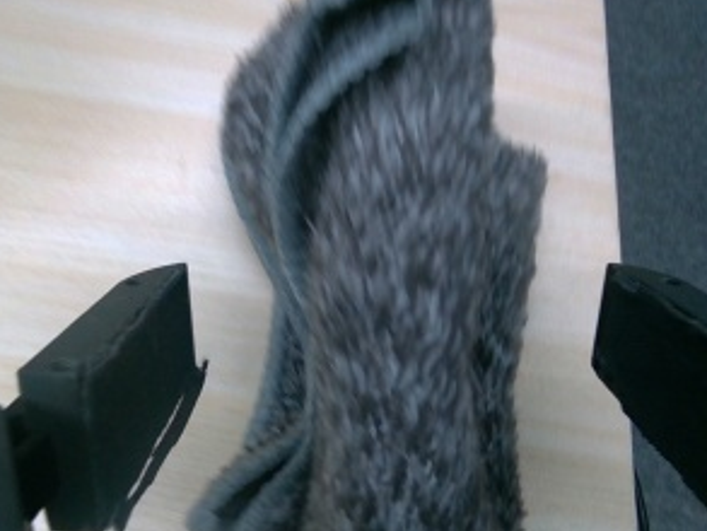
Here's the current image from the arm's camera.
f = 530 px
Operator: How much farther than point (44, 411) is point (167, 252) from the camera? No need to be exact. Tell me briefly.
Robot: Seen from the camera, point (167, 252) lies further off than point (44, 411) by about 0.08 m.
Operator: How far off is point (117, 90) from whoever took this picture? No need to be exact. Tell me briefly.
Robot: The distance between the lens and point (117, 90) is 0.16 m.
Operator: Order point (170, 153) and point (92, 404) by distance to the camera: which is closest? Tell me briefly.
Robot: Of point (170, 153) and point (92, 404), the one in front from the camera's view is point (92, 404).
